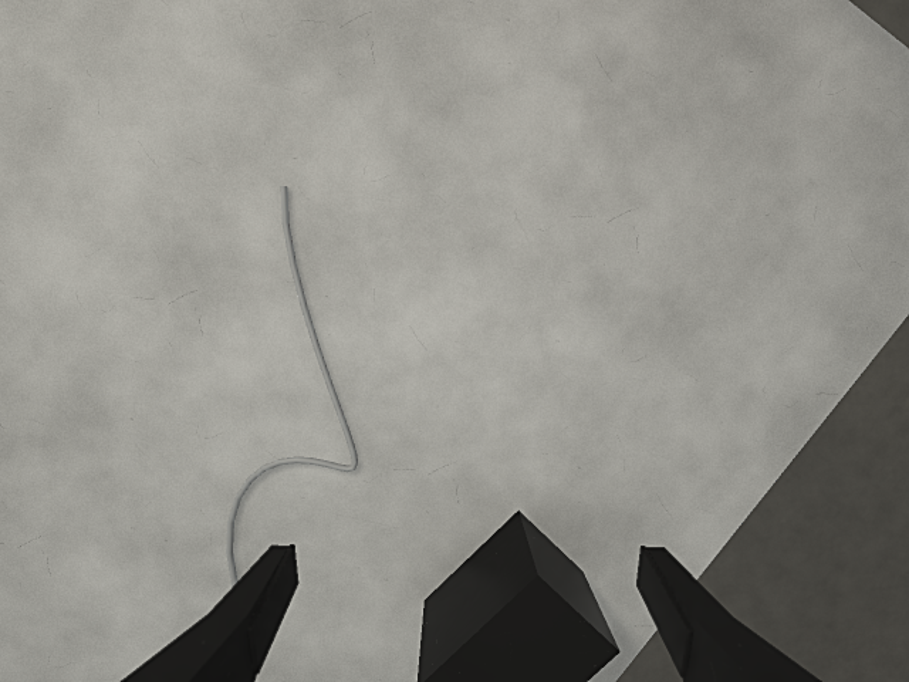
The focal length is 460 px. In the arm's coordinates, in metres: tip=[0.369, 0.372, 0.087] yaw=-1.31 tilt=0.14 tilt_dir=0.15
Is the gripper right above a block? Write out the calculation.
Block: at (514, 615)
Spot straight below the gripper: (459, 437)
Offset right in the picture ~ 0.022 m
Offset up in the picture ~ -0.058 m
Picture right, in the arm's axes = (cos(yaw), sin(yaw)) = (cos(-1.31), sin(-1.31)) = (0.258, -0.966)
Picture up, in the arm's axes = (-sin(yaw), cos(yaw)) = (0.966, 0.258)
Move = offset right * picture right + offset up * picture up = 0.022 * (0.258, -0.966) + (-0.058) * (0.966, 0.258) = (-0.050, -0.036) m
Goal = tip + move = (0.369, 0.372) + (-0.050, -0.036) = (0.319, 0.336) m
Distance to move = sqrt((-0.050)**2 + (-0.036)**2) = 0.062 m
Lined up (within 0.02 m)? 0.062 >= 0.02, so no
